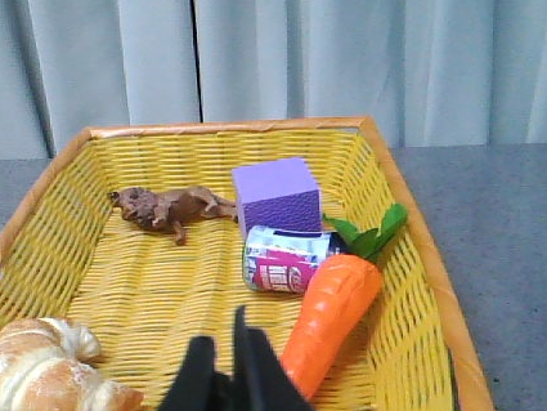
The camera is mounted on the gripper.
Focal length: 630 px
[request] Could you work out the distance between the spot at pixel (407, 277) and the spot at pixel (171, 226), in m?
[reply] 0.223 m.
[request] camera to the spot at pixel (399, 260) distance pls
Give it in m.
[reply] 0.416 m.
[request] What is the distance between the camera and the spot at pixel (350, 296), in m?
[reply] 0.383 m.
